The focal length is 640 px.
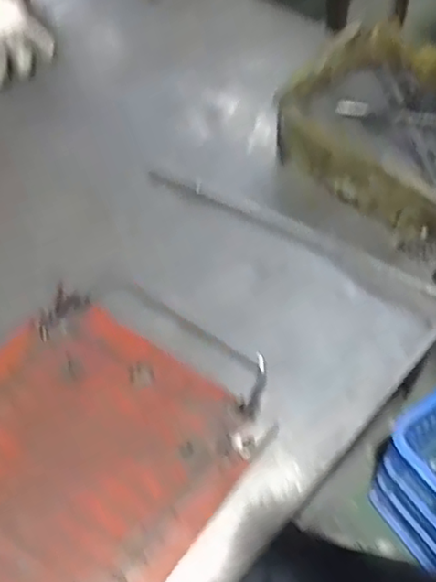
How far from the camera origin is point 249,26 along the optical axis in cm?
83.9

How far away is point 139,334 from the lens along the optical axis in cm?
57.0

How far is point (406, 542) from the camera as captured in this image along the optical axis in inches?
43.40

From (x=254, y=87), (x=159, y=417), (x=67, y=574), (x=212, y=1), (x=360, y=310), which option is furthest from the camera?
(x=212, y=1)

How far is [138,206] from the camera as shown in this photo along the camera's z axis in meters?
0.673

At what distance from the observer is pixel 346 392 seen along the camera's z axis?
22.13 inches

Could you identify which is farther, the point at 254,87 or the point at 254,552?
the point at 254,87

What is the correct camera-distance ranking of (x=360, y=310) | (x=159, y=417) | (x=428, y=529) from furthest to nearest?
(x=428, y=529) → (x=360, y=310) → (x=159, y=417)

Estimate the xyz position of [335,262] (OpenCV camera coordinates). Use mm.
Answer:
(116, -27, 621)

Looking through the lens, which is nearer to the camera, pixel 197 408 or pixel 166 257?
pixel 197 408

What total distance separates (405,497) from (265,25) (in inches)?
29.45

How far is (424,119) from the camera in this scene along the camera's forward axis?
0.661 meters

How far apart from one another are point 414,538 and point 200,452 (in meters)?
0.732

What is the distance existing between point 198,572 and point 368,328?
10.45 inches

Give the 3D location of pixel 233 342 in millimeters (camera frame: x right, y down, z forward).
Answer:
(15, 51, 620)

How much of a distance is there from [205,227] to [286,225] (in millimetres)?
83

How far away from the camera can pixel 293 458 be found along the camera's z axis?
1.714 feet

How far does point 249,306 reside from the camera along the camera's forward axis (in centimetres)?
62.7

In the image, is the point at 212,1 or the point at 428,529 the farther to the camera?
the point at 428,529

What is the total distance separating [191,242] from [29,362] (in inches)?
7.82

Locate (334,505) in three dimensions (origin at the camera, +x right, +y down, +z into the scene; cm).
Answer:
(22.5, 41.7, 119.5)

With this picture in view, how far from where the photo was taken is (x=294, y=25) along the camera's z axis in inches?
32.58

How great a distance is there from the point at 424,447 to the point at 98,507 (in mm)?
880
